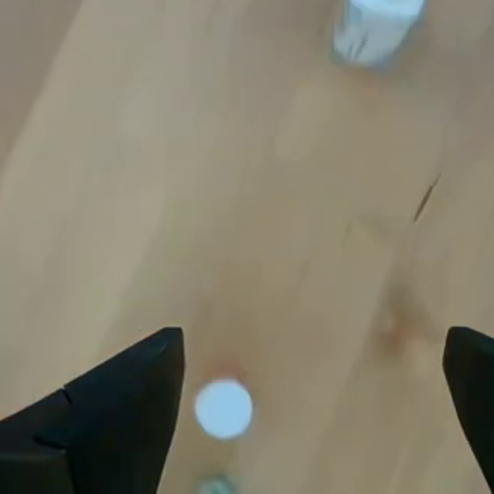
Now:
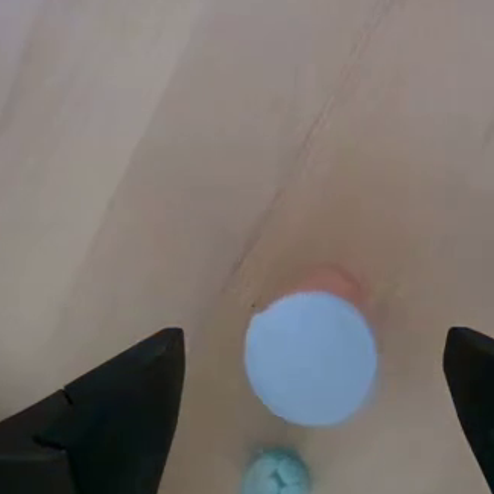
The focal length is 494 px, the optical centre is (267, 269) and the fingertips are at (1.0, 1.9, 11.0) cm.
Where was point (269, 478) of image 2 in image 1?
[211, 493]
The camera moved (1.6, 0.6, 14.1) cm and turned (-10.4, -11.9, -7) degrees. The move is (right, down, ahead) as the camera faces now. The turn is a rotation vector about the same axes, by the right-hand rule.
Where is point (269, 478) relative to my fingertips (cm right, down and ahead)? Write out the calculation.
Same point in image 1: (211, 493)
Lens distortion: small
Corrected for the turn = (211, 493) rotated by (10.4, 11.9, 7) degrees = (294, 389)
Shift in y = 389 - 478 = -89 px
Pixels from centre = 389 - 269 = 120 px
Depth = (focal length * move down - pixels from centre * move ahead) / shift = (494 * 0.6 - 120 * 14.1) / (-89) = (296.4 - 1692) / (-89) = -1395.6 / (-89) = 15.7 cm
Right of the camera = (x - centre x) * depth / focal length = (269 - 267) * 15.7 / 494 = 0.1 cm
Down from the camera = (y - centre y) * depth / focal length = (478 - 269) * 15.7 / 494 = 6.6 cm
Offset = (right, down, depth) - fingertips = (0.1, 6.6, 15.7) - (1.0, 1.9, 11.0) = (-0.9, 4.7, 4.7) cm
If I closed now, would that point be between the fingertips? no
